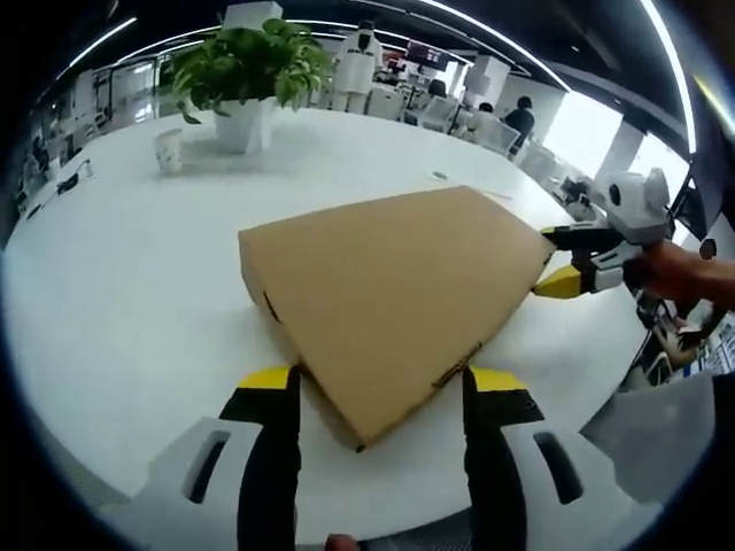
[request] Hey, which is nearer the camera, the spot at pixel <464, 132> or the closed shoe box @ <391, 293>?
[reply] the closed shoe box @ <391, 293>
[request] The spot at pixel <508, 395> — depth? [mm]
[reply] 79mm
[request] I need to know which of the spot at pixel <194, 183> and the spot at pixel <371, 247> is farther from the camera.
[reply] the spot at pixel <194, 183>
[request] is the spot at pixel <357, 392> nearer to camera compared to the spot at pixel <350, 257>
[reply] yes
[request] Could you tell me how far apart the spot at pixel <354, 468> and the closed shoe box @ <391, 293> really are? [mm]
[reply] 142mm
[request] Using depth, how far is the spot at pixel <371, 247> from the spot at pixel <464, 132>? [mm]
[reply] 3594mm
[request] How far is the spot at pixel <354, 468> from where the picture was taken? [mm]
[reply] 137mm
